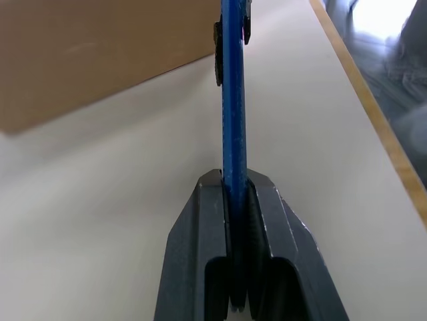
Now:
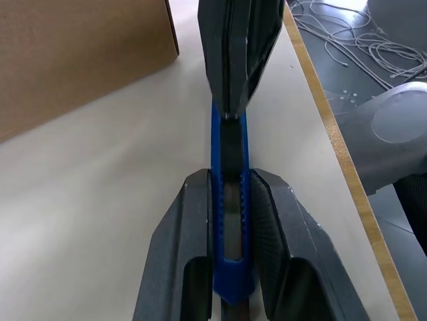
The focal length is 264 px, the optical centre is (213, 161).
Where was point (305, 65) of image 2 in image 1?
[343, 63]
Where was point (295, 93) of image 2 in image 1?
[333, 84]
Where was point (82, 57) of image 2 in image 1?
[150, 42]
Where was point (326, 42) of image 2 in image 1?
hidden
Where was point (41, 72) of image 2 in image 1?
[115, 52]
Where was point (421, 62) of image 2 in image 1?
out of view
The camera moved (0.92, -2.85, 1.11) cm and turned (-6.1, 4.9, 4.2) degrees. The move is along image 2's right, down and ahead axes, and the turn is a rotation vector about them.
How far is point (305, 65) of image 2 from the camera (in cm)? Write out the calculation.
Same point in image 1: (343, 63)
Lens distortion: small
With the camera's turn undone = (343, 63) rotated by (6.1, -4.9, -4.2) degrees = (313, 25)
Disparity in y = 25 − 65 = -40 px
Pixels from centre = 25 − 161 = -136 px
Depth = (focal length × move down − pixels from centre × move ahead) / disparity = (264 × (-2.85) − (-136) × 1.11) / (-40) = (-752.4 − (-150.96)) / (-40) = -601.44 / (-40) = 15.0 cm
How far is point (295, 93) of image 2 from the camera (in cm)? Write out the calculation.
Same point in image 1: (333, 84)
Lens distortion: small
With the camera's turn undone = (333, 84) rotated by (6.1, -4.9, -4.2) degrees = (304, 48)
Disparity in y = 48 − 93 = -45 px
Pixels from centre = 48 − 161 = -113 px
Depth = (focal length × move down − pixels from centre × move ahead) / disparity = (264 × (-2.85) − (-113) × 1.11) / (-45) = (-752.4 − (-125.43)) / (-45) = -626.97 / (-45) = 13.9 cm
